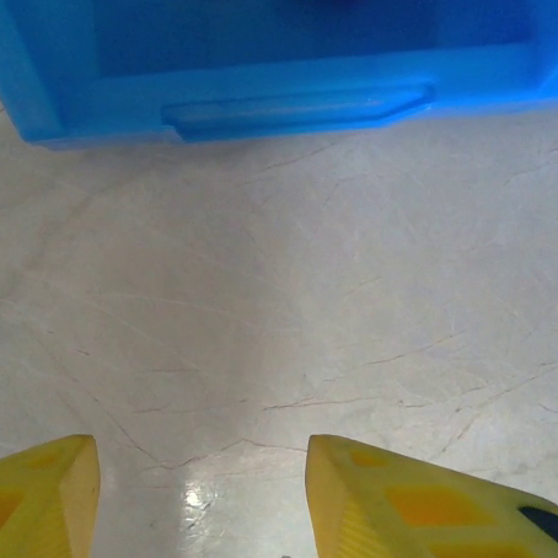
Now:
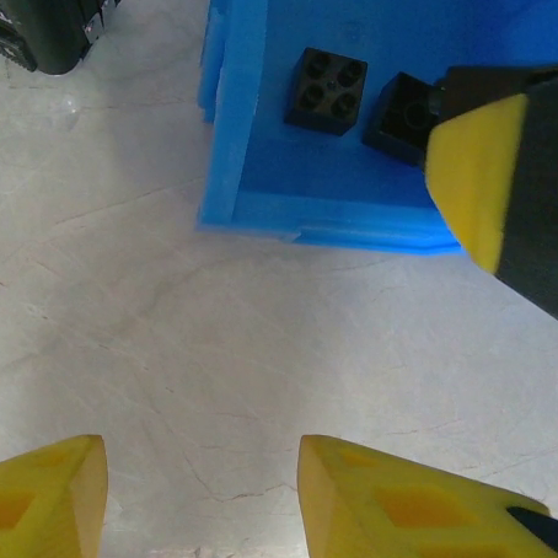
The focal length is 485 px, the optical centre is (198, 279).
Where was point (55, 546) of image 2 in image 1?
on the gripper
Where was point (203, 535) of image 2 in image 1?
[156, 507]
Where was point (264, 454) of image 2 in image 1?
[213, 409]
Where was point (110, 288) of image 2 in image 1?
out of view
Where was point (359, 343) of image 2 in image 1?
[315, 258]
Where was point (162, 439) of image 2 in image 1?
[87, 410]
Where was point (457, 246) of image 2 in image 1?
[424, 103]
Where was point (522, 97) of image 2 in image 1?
moved
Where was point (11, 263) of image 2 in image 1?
out of view
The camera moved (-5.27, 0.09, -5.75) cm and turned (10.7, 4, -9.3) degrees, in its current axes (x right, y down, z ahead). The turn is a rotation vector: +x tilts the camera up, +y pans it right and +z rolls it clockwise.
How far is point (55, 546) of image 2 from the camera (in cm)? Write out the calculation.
Same point in image 1: it moves with the camera, so can't triangulate
Estimated depth ≈ 6.3 cm
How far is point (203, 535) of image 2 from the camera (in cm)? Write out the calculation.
Same point in image 1: (156, 507)
Lens distortion: small
Without the rotation = (156, 507) rotated by (-10.7, -4, 9.3) degrees = (66, 619)
Disparity in x = 66 - 203 = -137 px
Pixels from centre = 66 - 198 = -132 px
Depth = (focal length · move right - pixels from centre · move ahead) / disparity = (485 · (-5.27) - (-132) · (-5.75)) / (-137) = (-2555.95 - 759) / (-137) = -3314.95 / (-137) = 24.2 cm
